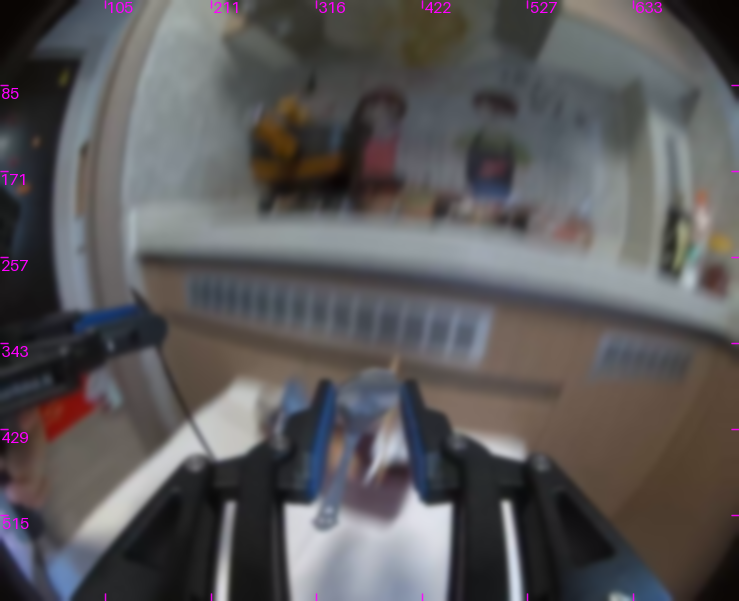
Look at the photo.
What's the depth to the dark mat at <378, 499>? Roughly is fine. Approximately 253 mm.
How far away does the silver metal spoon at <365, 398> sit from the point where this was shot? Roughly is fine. Approximately 143 mm.
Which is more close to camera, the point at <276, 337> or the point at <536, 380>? The point at <536, 380>.
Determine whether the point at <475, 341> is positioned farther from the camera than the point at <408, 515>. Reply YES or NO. YES.
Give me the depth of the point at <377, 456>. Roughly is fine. Approximately 303 mm.
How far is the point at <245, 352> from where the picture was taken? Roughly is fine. Approximately 519 mm.
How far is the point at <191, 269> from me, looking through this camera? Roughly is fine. Approximately 498 mm.
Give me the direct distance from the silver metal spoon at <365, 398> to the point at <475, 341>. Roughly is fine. Approximately 286 mm.
